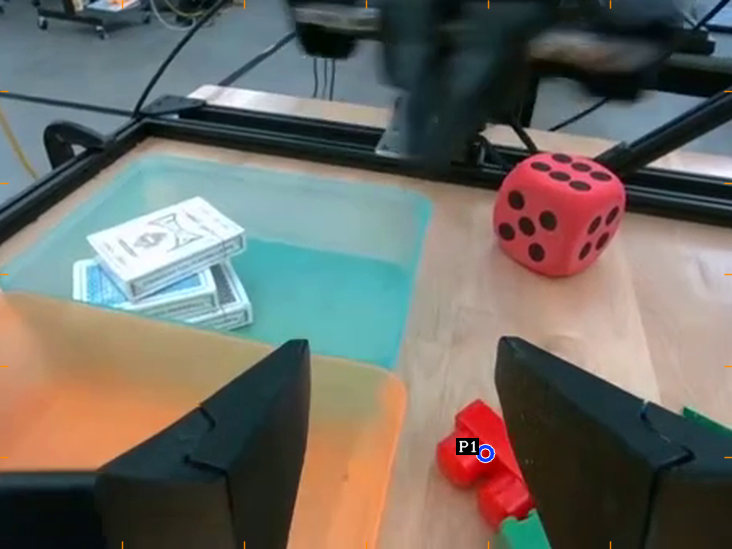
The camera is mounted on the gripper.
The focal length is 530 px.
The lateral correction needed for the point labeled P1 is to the right.
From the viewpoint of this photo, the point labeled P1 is twenty-eight centimetres away.
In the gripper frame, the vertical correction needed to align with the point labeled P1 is thirteen centimetres down.
